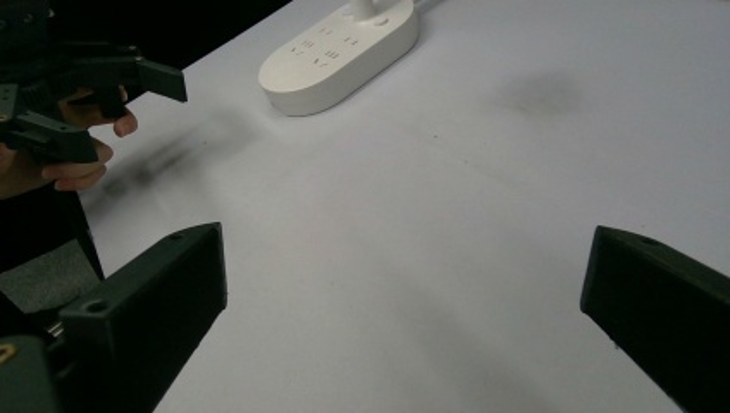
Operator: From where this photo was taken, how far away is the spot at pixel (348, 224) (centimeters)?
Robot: 26.5 cm
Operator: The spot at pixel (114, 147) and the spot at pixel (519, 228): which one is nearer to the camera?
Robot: the spot at pixel (519, 228)
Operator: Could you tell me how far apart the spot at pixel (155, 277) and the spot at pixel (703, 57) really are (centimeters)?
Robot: 35.8 cm
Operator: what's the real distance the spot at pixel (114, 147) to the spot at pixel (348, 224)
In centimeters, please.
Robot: 33.7 cm
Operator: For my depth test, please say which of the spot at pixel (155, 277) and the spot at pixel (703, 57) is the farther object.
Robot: the spot at pixel (703, 57)
